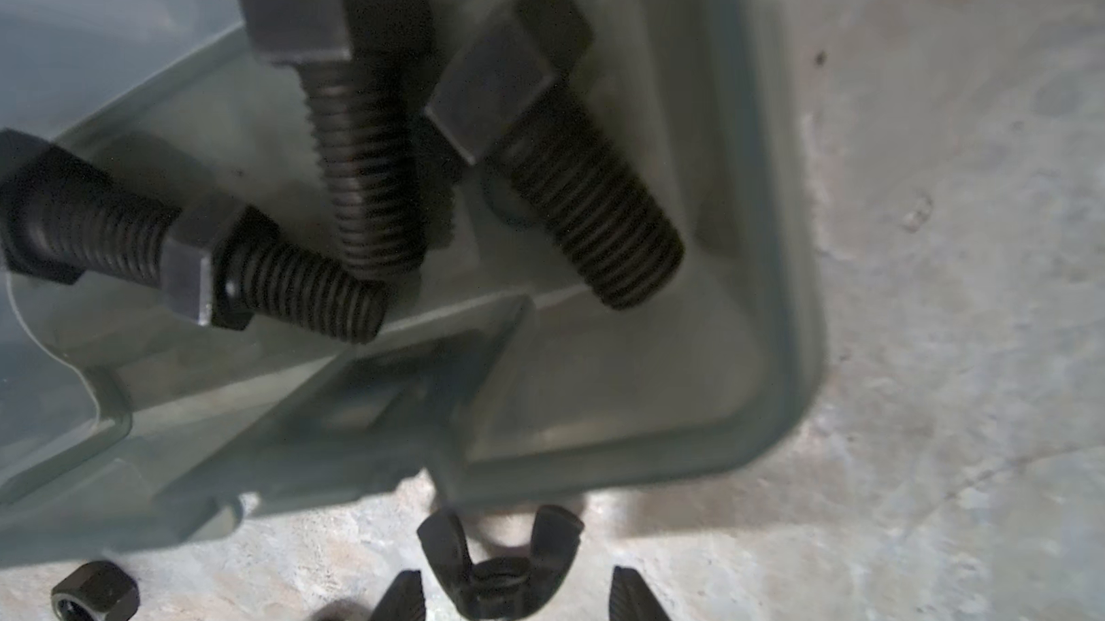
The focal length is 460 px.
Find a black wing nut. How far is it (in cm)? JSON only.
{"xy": [497, 574], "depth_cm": 10.8}
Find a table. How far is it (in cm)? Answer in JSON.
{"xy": [982, 249], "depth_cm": 7.1}
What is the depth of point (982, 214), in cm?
7.0
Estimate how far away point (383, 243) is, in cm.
7.7
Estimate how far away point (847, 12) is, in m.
0.065
